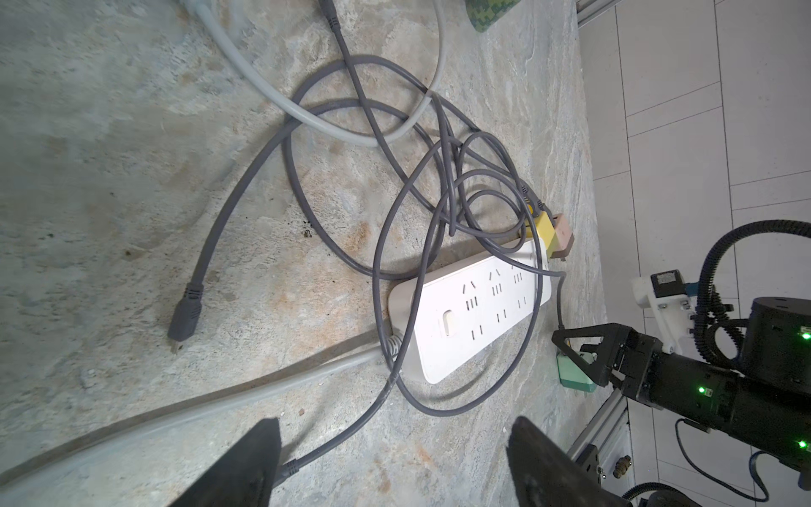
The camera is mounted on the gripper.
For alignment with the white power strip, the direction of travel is right.
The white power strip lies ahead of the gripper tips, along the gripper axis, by 14 cm.
